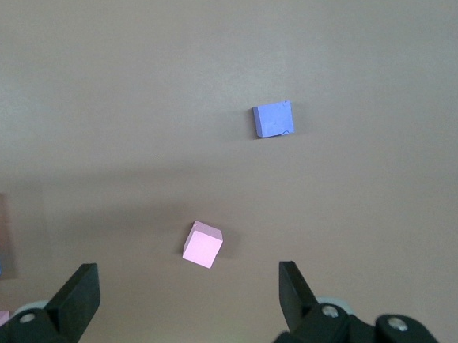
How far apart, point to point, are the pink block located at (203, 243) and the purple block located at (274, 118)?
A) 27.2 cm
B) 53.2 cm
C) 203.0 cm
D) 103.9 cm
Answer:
A
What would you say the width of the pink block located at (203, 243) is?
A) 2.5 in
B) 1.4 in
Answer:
A
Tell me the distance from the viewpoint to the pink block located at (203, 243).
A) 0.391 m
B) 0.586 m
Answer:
B
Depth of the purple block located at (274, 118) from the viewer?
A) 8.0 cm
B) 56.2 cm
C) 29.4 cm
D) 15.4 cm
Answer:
B
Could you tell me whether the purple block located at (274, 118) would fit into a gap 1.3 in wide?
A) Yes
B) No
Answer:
B
